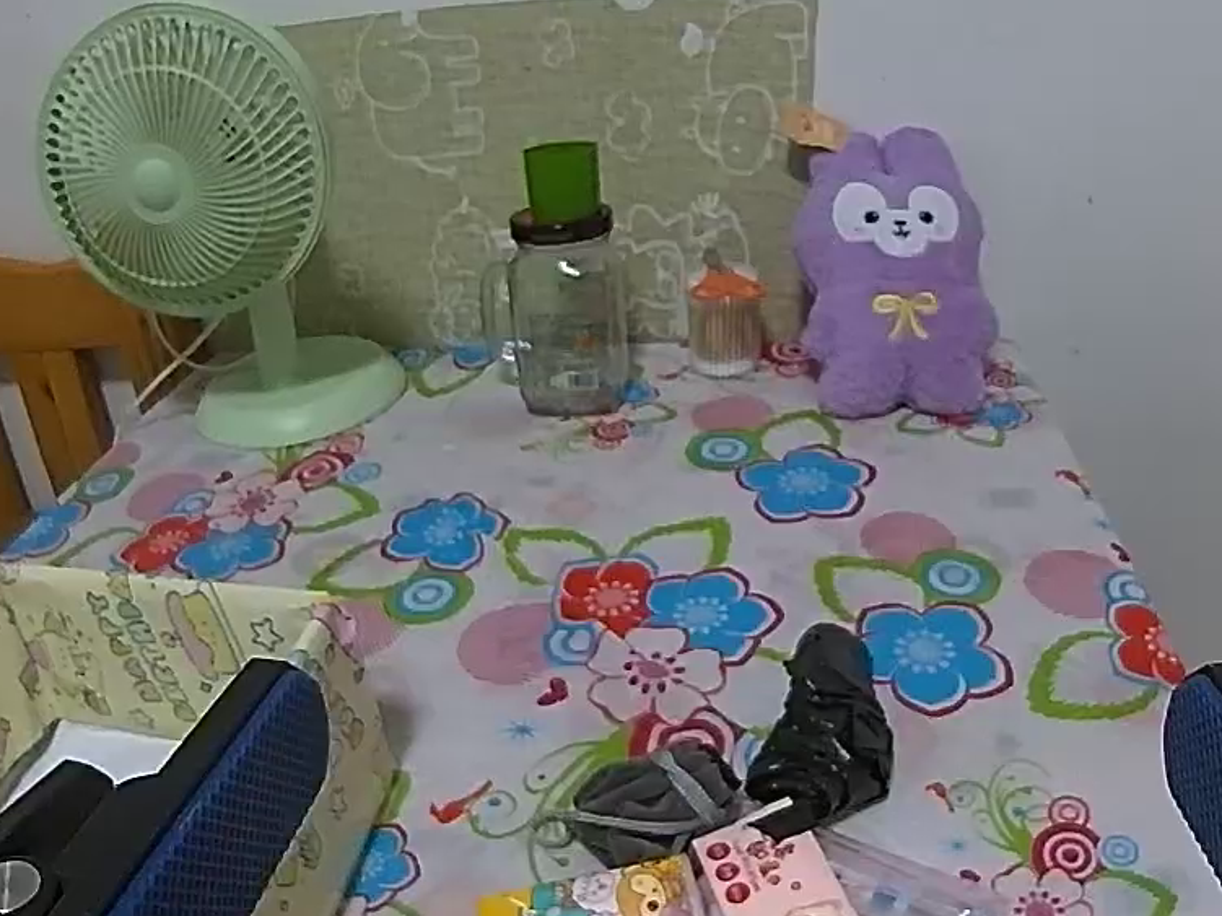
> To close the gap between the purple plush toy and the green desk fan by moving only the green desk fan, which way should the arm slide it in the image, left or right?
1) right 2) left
1
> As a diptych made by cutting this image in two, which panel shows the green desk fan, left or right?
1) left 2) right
1
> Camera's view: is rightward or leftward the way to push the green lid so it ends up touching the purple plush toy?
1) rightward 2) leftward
1
